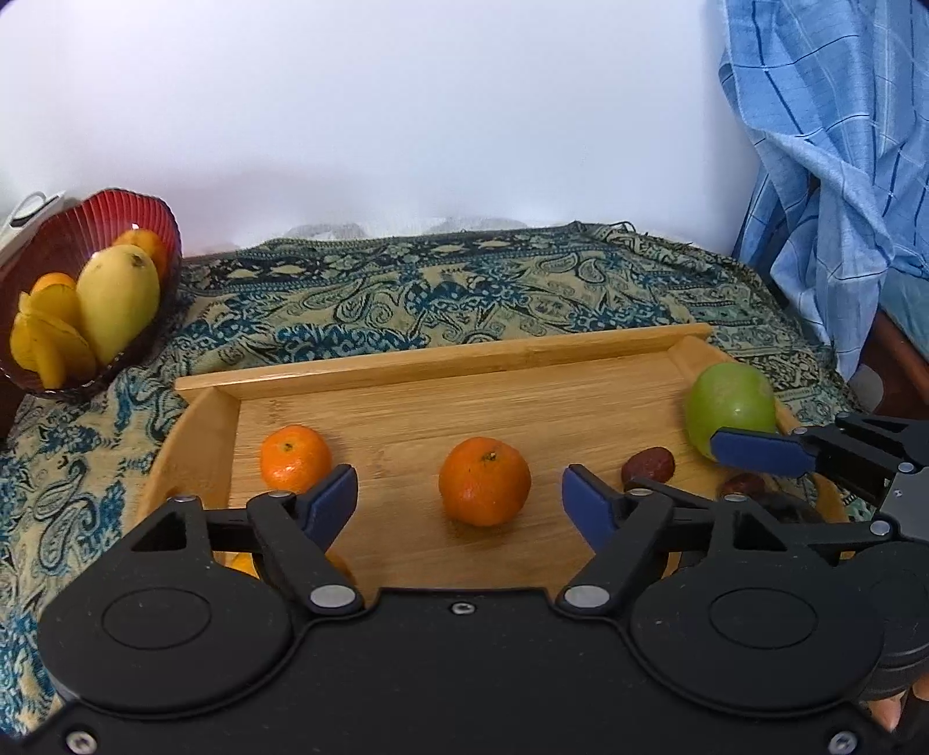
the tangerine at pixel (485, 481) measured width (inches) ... 1.6
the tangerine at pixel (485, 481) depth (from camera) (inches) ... 7.1
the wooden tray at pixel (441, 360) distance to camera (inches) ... 10.2
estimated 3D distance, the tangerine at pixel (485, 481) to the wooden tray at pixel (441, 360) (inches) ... 3.8
